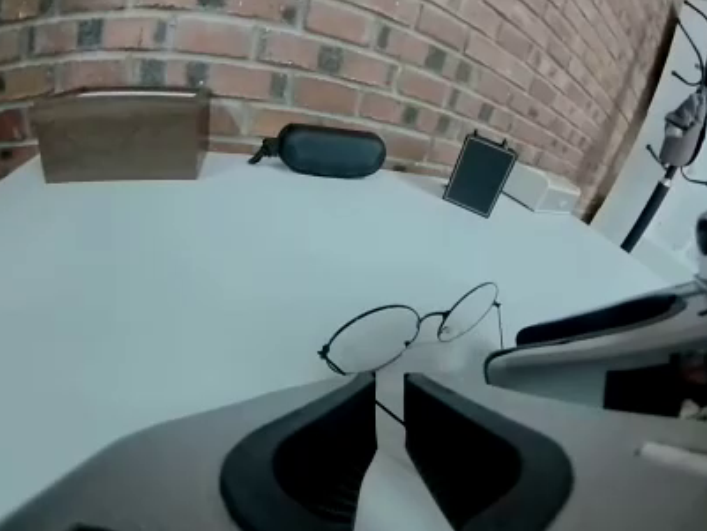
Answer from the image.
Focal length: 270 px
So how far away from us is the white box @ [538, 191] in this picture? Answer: Approx. 57.8 centimetres.
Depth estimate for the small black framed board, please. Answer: Approx. 40.4 centimetres.
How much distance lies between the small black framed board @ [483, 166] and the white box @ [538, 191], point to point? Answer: Approx. 26.5 centimetres.
